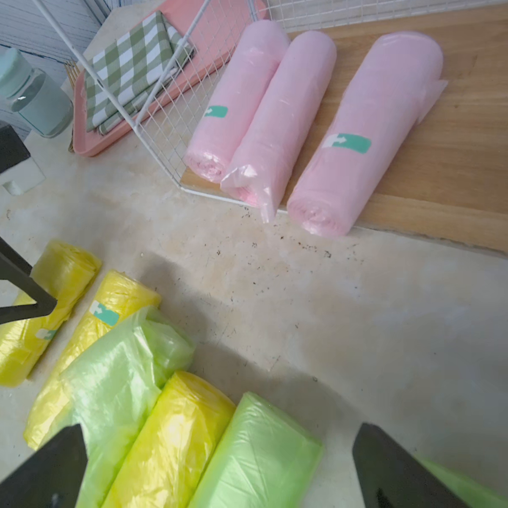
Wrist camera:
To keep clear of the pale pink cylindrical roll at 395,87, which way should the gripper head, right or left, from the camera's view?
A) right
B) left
B) left
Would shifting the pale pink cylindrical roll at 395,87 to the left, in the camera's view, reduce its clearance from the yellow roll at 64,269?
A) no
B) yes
B) yes
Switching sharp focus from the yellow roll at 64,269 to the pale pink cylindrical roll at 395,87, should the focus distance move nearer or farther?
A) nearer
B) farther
A) nearer
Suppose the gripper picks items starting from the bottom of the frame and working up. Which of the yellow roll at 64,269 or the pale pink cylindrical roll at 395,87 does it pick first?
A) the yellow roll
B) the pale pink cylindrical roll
A) the yellow roll
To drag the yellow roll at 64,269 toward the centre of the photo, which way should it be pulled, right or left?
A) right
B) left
A) right
